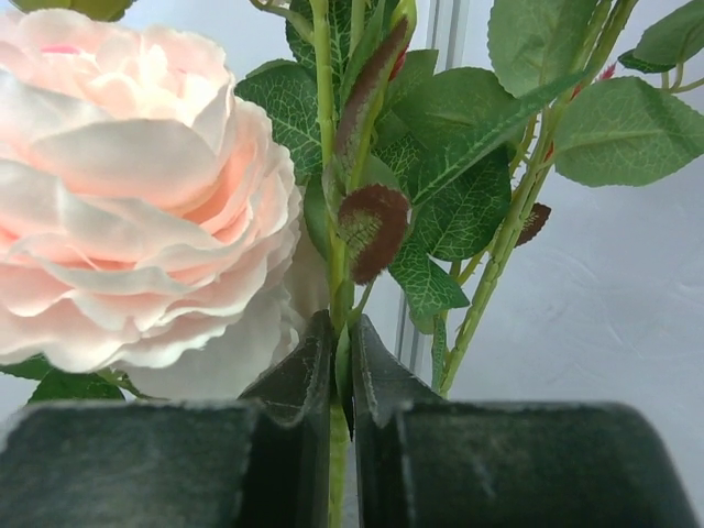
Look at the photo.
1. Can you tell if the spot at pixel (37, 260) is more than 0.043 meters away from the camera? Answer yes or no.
yes
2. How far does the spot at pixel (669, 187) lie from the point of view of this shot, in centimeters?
27.1 centimeters
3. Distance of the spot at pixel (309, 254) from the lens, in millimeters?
134 millimeters
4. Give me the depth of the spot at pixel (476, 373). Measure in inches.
19.1 inches
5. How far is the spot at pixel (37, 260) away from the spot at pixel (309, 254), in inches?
2.9 inches
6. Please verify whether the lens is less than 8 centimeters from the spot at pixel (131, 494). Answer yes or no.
yes
